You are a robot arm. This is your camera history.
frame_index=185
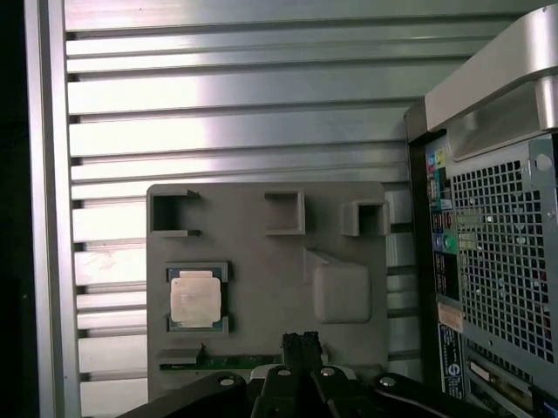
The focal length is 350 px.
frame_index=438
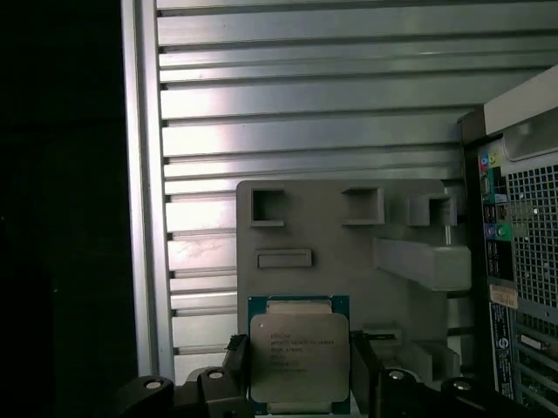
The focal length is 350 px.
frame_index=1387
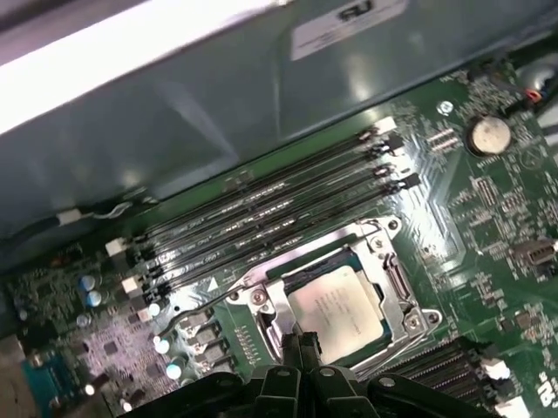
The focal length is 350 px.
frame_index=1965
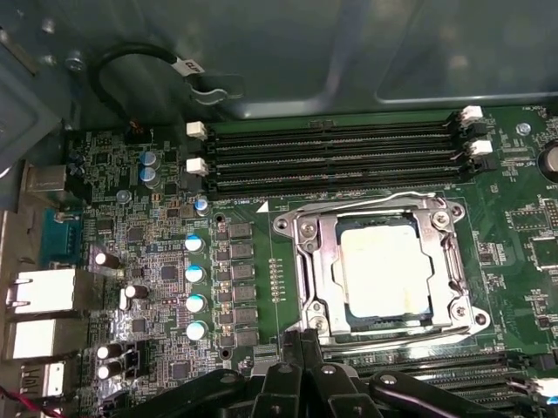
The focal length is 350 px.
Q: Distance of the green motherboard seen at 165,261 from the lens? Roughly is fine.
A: 17 cm.
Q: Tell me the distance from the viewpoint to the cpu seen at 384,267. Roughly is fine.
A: 17 cm.
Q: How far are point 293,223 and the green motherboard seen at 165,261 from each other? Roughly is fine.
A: 7 cm.
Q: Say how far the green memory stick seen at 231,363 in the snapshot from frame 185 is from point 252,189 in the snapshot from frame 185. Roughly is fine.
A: 15 cm.
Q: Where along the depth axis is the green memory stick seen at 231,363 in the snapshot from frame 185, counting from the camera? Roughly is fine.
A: 30 cm.
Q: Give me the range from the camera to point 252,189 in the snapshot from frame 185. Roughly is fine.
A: 32 cm.
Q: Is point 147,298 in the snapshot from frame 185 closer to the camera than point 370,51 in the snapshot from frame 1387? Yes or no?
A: No.
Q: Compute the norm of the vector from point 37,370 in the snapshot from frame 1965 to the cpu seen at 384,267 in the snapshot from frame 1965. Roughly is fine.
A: 16 cm.
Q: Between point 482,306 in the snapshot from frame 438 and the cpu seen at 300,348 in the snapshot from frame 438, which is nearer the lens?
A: The cpu seen at 300,348 in the snapshot from frame 438.
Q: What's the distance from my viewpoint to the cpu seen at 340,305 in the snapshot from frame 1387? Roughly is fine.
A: 18 cm.
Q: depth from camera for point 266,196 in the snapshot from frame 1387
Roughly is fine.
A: 19 cm.
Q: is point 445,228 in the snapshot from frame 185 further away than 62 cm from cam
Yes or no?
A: No.
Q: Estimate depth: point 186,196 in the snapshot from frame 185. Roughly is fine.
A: 29 cm.
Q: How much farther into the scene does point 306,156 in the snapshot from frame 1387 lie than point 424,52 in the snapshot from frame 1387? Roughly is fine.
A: 5 cm.
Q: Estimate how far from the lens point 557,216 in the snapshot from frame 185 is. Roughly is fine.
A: 17 cm.
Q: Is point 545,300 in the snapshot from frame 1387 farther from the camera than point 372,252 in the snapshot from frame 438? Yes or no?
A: No.
